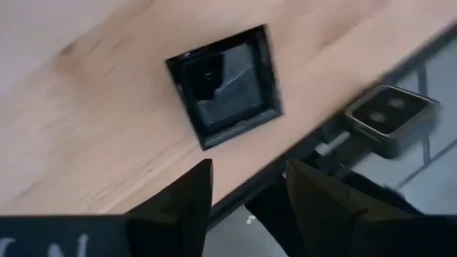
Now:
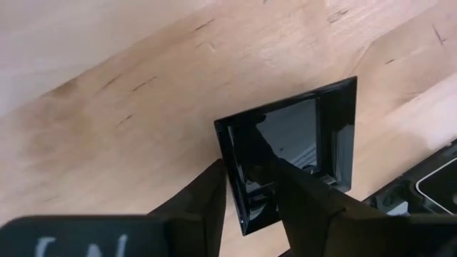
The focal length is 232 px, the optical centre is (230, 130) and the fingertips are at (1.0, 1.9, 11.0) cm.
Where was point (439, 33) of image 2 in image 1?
out of view
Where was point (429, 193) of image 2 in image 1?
[358, 117]
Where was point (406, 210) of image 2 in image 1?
[349, 135]
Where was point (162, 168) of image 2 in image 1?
[140, 107]
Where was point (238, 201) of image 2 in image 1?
[197, 129]
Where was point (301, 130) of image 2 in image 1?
[241, 70]
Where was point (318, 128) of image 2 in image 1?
[254, 67]
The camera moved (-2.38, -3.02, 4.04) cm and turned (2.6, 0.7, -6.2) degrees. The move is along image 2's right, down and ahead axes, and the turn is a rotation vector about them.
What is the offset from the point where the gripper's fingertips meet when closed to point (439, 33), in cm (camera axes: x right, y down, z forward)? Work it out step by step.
Same point in image 1: out of view, so can't triangulate
Depth ≈ 11.7 cm
Right of the camera ≈ 10.7 cm
Down from the camera ≈ -4.9 cm
Offset = (right, down, depth) - fingertips = (10.7, -4.9, 11.7) - (1.0, 1.9, 11.0) = (9.7, -6.8, 0.7) cm
Is that point where the fingertips would close? no
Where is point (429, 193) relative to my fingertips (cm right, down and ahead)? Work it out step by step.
Same point in image 1: (358, 117)
Lens distortion: small
Corrected for the turn = (358, 117) rotated by (-2.6, -0.7, 6.2) degrees = (354, 141)
Shift in x = 354 - 429 = -75 px
Pixels from centre = 354 - 230 = 124 px
Depth = (focal length · move right - pixels from centre · move ahead) / shift = (232 · (-2.38) - 124 · 4.04) / (-75) = (-552.16 - 500.96) / (-75) = -1053.12 / (-75) = 14.0 cm
Right of the camera ≈ 12.2 cm
Down from the camera ≈ 3.9 cm
Offset = (right, down, depth) - fingertips = (12.2, 3.9, 14.0) - (1.0, 1.9, 11.0) = (11.2, 2.0, 3.0) cm
Is that point where the fingertips would close? no
